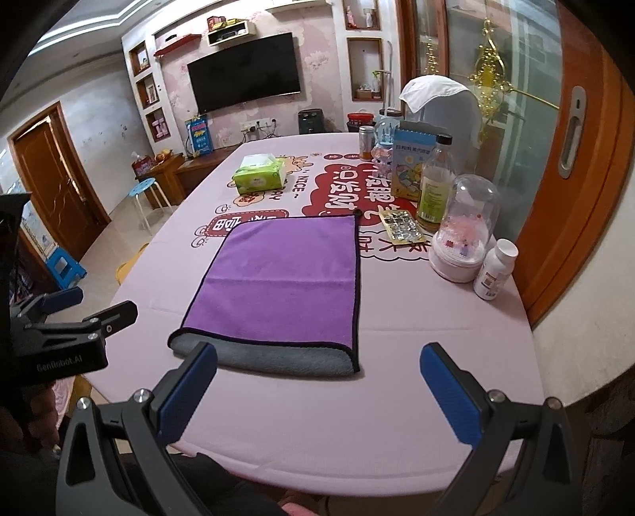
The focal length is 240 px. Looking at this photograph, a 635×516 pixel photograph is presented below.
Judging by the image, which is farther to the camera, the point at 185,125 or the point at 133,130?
the point at 133,130

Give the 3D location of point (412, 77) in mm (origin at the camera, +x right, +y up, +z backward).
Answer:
(612, 1272, -1115)

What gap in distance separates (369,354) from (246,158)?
25.24 inches

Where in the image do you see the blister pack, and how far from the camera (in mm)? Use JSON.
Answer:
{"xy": [401, 229], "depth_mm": 473}

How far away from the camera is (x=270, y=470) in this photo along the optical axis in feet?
0.72

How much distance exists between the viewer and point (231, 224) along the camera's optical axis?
0.56 metres

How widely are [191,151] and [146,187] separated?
31.44 inches

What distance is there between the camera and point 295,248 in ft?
1.53

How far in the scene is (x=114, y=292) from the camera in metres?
1.54

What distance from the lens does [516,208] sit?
1.622ft

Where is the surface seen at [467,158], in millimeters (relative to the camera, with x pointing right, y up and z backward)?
(438, 338, -560)

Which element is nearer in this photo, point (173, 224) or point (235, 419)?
point (235, 419)

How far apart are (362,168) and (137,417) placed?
760 mm

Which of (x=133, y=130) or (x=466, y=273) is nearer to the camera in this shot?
(x=466, y=273)

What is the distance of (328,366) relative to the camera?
29.8 centimetres

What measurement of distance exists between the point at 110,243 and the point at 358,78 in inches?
124.70

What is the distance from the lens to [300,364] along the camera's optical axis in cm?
30.4

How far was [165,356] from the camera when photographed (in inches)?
13.21
